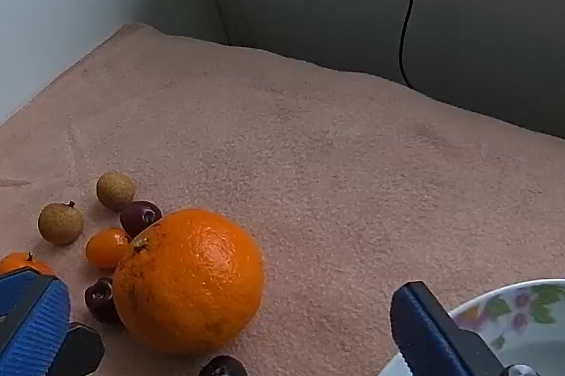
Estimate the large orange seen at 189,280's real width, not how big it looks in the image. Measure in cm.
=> About 6.3 cm
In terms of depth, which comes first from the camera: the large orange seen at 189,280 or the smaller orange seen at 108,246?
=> The large orange
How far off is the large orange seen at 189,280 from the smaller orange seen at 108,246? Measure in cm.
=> About 8.8 cm
